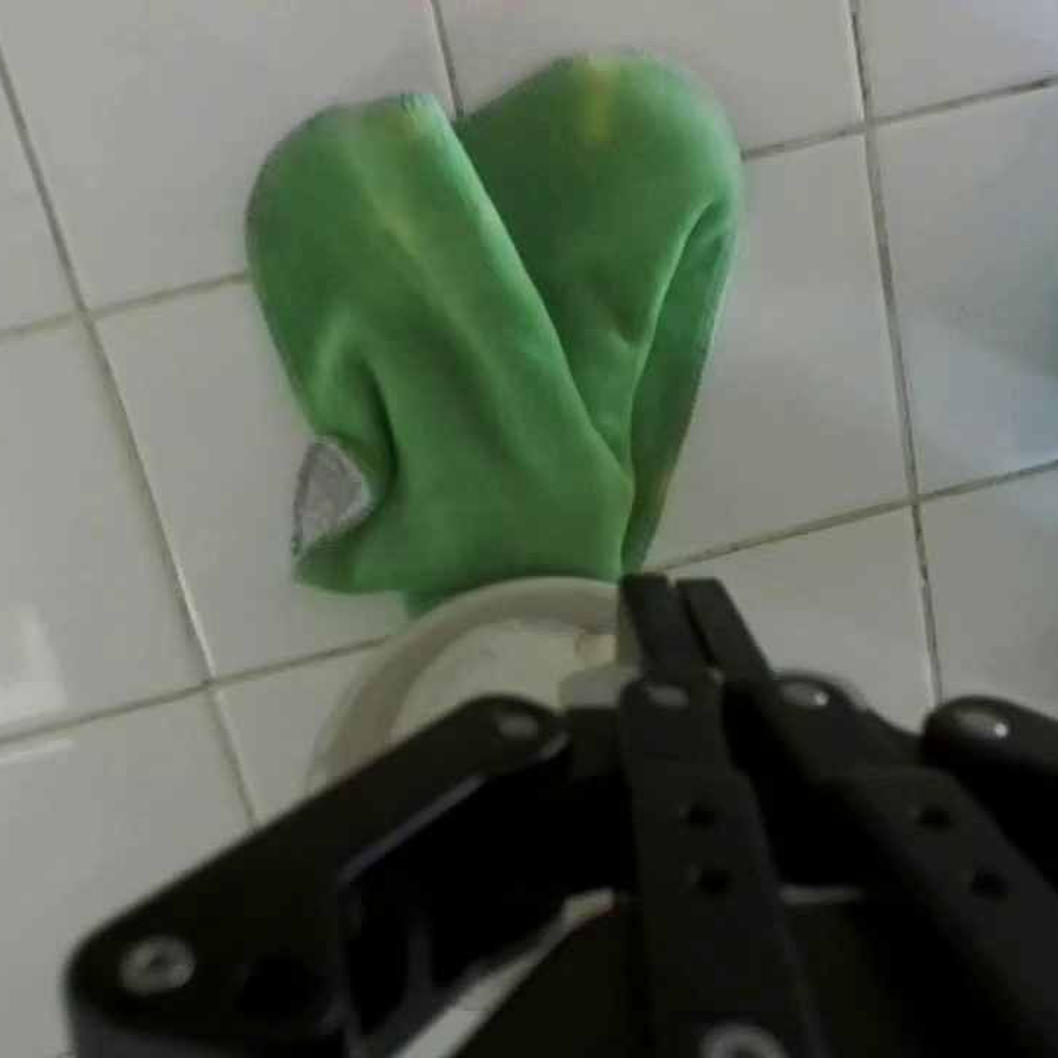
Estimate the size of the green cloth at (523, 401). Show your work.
Real size: about 12.5 cm
Endpoints: (479, 111), (550, 576)
Apparent size = sqrt((550 - 479)^2 + (576 - 111)^2) = 470 px
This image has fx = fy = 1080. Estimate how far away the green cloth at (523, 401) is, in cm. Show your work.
Distance from the camera = focal length * real size / apparent size = 1080 * 12.5 / 470 = 28.7 cm
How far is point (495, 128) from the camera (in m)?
0.285
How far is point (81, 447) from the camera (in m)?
0.300
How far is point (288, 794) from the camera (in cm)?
33.6
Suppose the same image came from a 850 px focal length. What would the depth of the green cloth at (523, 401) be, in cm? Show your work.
Distance from the camera = focal length * real size / apparent size = 850 * 12.5 / 470 = 22.6 cm
